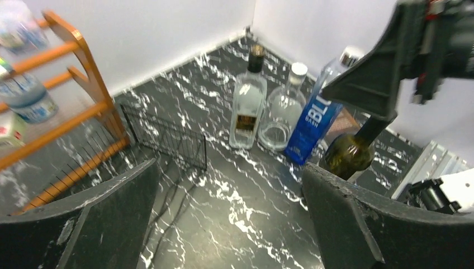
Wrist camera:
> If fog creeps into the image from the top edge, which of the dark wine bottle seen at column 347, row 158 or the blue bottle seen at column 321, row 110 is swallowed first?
the blue bottle
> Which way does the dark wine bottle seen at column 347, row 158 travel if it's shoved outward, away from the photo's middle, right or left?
right
